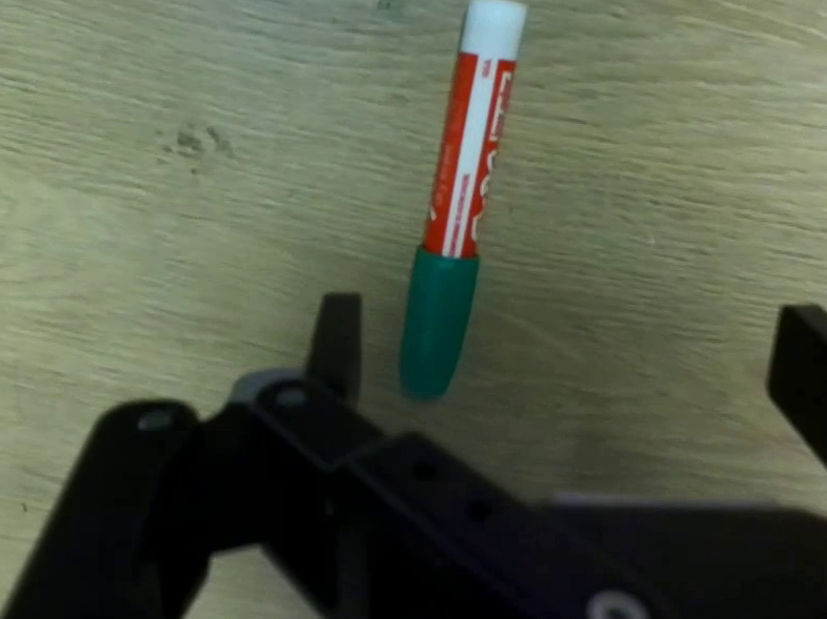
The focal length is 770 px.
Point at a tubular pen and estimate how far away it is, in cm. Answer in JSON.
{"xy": [445, 268], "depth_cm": 25.2}
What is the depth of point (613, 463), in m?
0.278
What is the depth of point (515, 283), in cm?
26.4
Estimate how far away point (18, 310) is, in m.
0.252
